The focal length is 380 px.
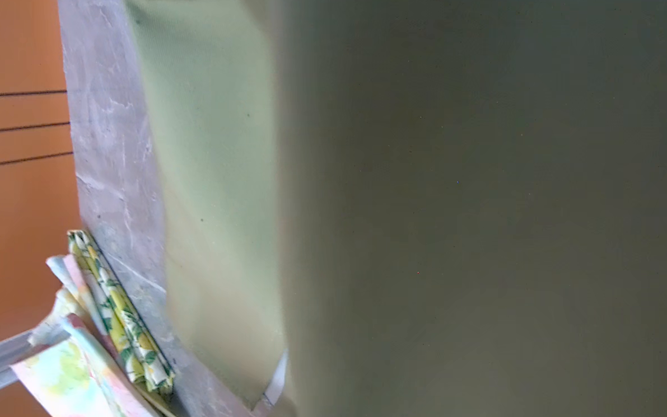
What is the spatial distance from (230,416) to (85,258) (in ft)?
0.76

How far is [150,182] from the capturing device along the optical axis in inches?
10.52

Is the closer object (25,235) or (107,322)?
(107,322)

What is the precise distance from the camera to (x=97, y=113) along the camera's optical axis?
0.990ft

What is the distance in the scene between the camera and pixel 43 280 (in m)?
0.55

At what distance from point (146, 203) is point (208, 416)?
7.16 inches

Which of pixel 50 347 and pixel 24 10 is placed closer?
pixel 24 10

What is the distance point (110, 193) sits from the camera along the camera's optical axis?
340 mm

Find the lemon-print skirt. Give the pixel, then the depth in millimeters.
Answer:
(126, 319), 386 millimeters

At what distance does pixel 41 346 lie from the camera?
0.49 m

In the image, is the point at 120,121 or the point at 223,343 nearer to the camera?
the point at 223,343

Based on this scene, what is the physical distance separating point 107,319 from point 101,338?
0.055 ft

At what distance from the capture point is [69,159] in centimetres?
44.1

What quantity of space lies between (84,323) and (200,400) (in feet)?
0.46

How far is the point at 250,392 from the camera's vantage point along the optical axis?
243 mm

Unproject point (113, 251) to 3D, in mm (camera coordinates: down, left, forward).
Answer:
(41, 207, 389)

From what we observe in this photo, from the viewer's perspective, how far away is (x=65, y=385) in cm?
45.9

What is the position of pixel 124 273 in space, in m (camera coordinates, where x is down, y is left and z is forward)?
(0.061, 0.199, 0.389)
